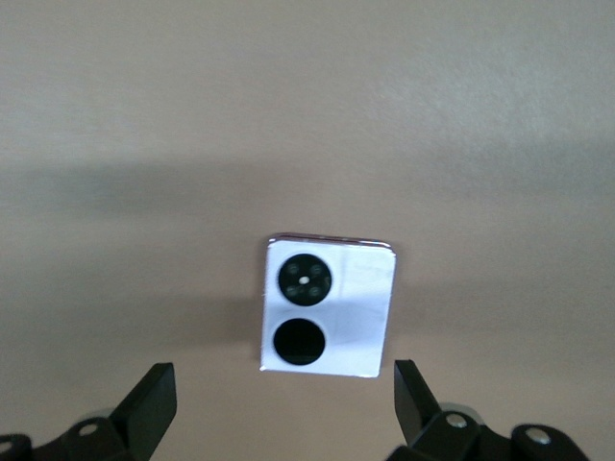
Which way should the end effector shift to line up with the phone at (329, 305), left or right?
My answer: right.
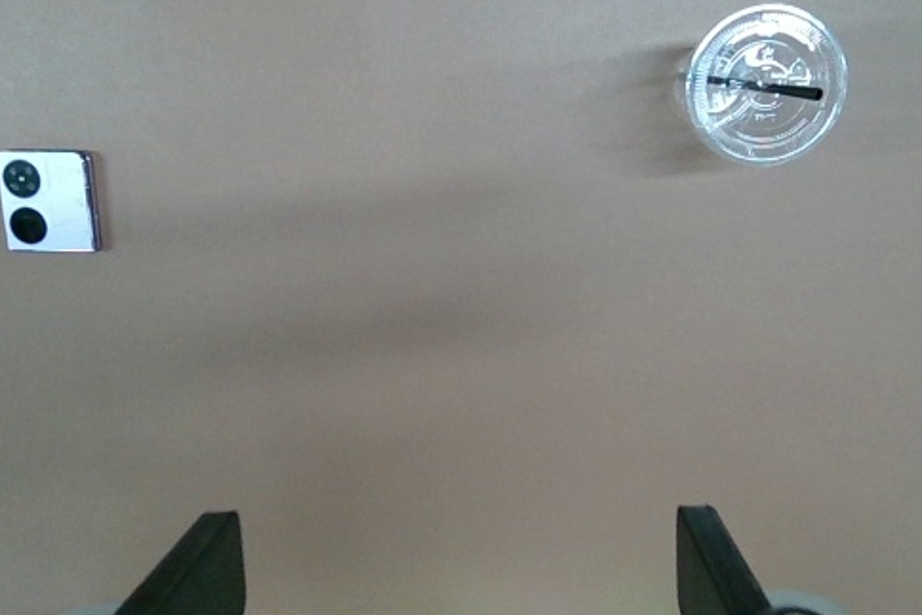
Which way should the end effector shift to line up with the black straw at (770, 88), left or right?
My answer: right.
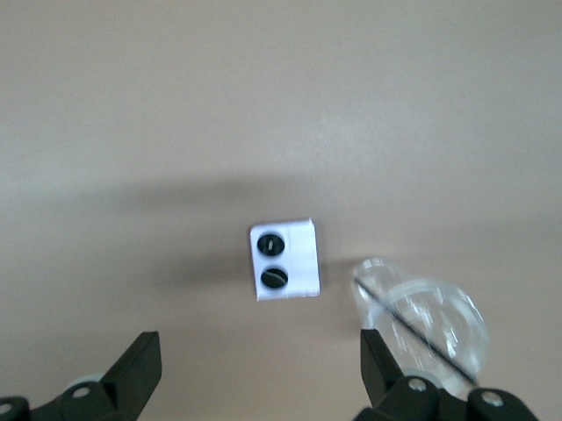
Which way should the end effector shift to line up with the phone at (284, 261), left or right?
My answer: right.
